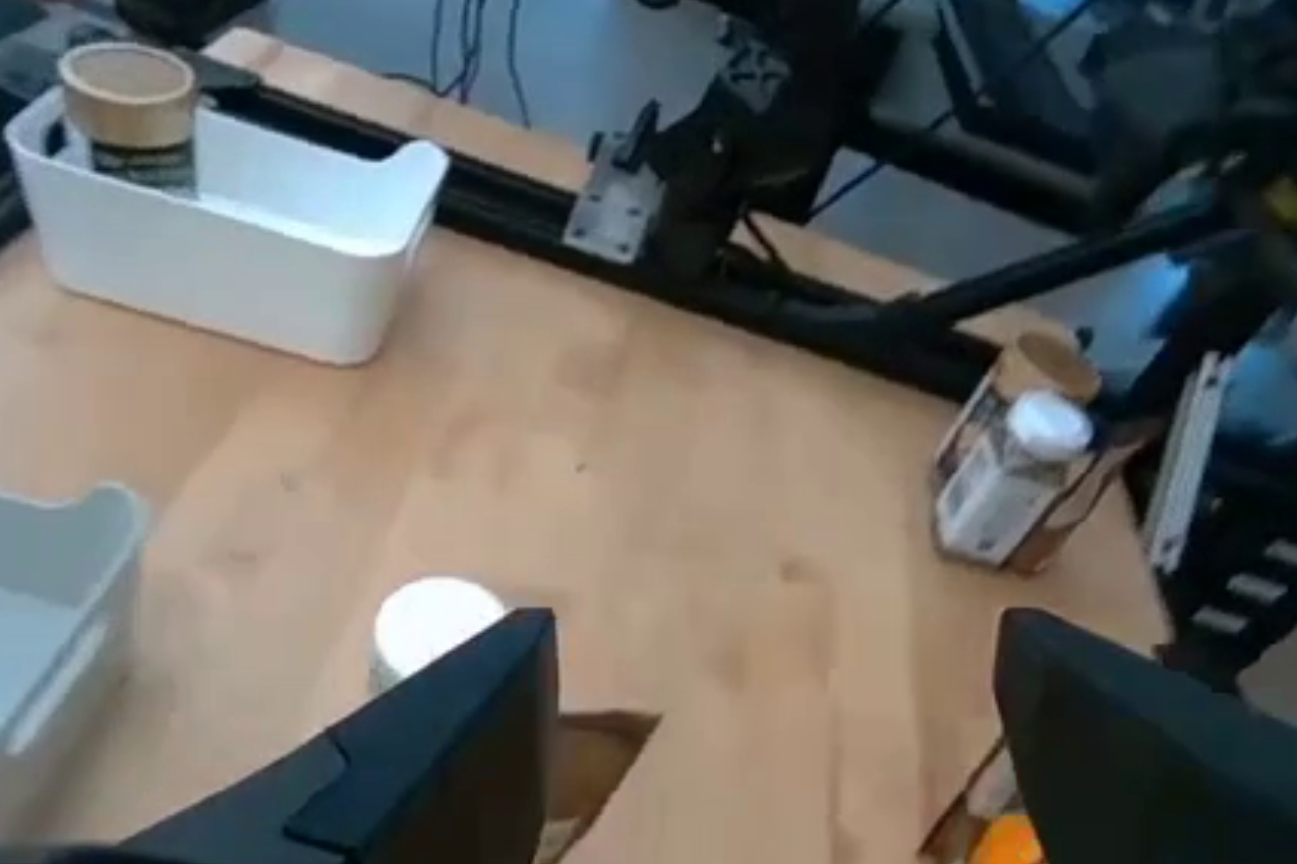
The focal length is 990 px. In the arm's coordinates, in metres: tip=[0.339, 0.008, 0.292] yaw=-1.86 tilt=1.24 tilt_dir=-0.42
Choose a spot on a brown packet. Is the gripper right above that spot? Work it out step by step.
Brown packet: at (602, 734)
Spot straight below the gripper: below the picture
Error right in the picture ≈ 0.024 m
Error up in the picture ≈ 0.120 m
Picture right, in the arm's axes = (cos(yaw), sin(yaw)) = (cos(-1.86), sin(-1.86)) = (-0.285, -0.958)
Picture up, in the arm's axes = (-sin(yaw), cos(yaw)) = (0.958, -0.285)
Move = error right × picture right + error up × picture up = 0.024 × (-0.285, -0.958) + 0.120 × (0.958, -0.285) = (0.108, -0.057) m
Target = tip + move = (0.339, 0.008) + (0.108, -0.057) = (0.447, -0.049) m
Length of the move = √(0.108² + (-0.057)²) = 0.122 m
Lined up (within 0.02 m)? 0.122 ≥ 0.02, so no
